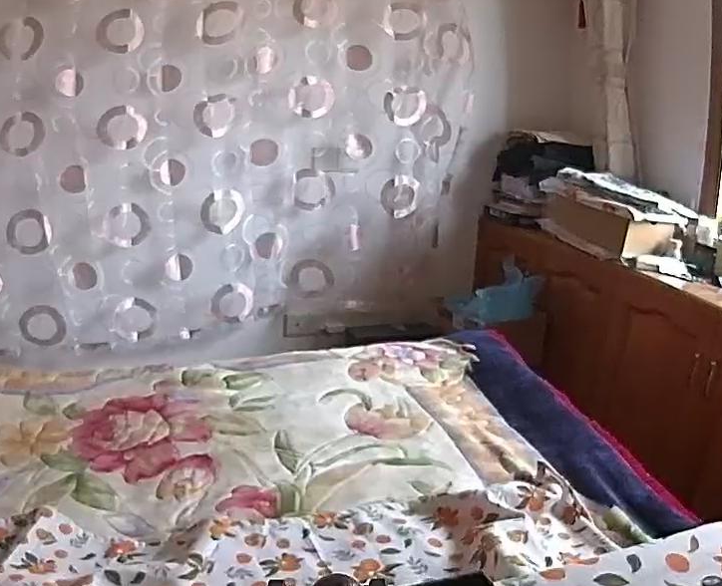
What depth does the camera see the spot at pixel x=174, y=340 at, in centimeters? Answer in JSON. Answer: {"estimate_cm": 206}
Which sits in front relative to the camera, the spot at pixel x=600, y=124 or the bed near x=151, y=446? Answer in JSON. Answer: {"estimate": "bed near x=151, y=446"}
Distance of the spot at pixel x=570, y=263 from the lens, in centimeters? Answer in JSON. Answer: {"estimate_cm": 190}
How far away from the viewer does the spot at pixel x=0, y=346 sit, in centimeters? Answer in JSON. Answer: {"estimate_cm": 182}
What distance is the spot at pixel x=574, y=290 from the camera at, in centimeters? Answer in JSON. Answer: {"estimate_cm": 189}
What's the z-distance of the spot at pixel x=452, y=9 from the camera, in centimeters? Answer in JSON. Answer: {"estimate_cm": 209}
The spot at pixel x=512, y=34 is how far from the camera, in centimeters? Answer in JSON. Answer: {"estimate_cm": 220}
Tell me the distance between the spot at pixel x=574, y=290 and the bed near x=151, y=446. Use centimeters. Answer in JSON. Answer: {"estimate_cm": 140}
